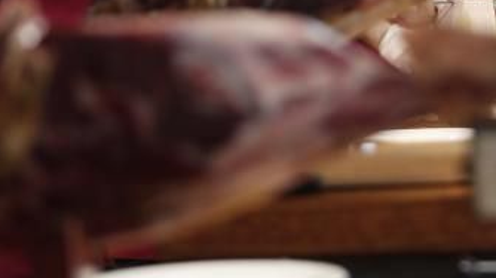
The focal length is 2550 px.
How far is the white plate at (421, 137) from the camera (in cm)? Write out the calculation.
Endpoints: (374, 137), (471, 134)
Real size ≈ 16.2 cm
Apparent size = √((471 − 374)² + (137 − 134)²) = 97 px
Depth = focal length × real size ÷ apparent size = 2550 × 16.2 ÷ 97 = 425.9 cm
